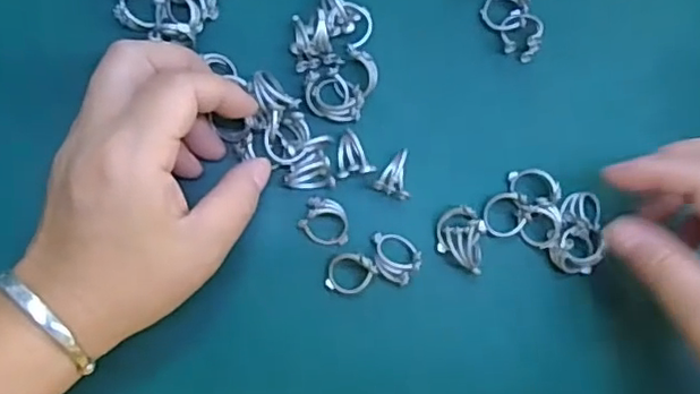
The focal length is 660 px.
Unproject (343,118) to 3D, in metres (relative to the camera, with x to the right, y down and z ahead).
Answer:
(-0.003, -0.037, 0.315)

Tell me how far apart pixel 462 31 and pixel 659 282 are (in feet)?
0.494

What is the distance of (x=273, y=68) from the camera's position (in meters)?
0.314

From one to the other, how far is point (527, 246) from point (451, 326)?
0.054 meters

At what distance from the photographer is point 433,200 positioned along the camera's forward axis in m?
0.325

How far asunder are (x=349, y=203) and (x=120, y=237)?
112 mm

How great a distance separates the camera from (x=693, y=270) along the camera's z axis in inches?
10.74

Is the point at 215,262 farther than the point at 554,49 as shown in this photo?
No

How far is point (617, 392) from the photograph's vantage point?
330mm

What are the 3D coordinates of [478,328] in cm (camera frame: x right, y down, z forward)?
(6.3, 6.5, 32.5)

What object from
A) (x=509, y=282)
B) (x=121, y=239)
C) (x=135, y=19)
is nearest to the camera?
(x=121, y=239)

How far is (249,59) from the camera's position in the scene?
1.026ft

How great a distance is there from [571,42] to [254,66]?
0.163 metres

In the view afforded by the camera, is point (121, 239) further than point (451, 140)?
No

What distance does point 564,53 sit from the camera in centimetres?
34.1

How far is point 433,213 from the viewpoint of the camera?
32.3 cm

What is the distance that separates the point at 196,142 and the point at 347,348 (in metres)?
0.118

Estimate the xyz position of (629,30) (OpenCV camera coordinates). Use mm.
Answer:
(147, -88, 349)

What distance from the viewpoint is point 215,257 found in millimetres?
265

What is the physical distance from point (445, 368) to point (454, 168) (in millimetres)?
98

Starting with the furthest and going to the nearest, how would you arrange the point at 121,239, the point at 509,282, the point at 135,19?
the point at 509,282 → the point at 135,19 → the point at 121,239

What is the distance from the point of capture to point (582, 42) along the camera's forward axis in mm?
344

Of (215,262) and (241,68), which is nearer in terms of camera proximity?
(215,262)
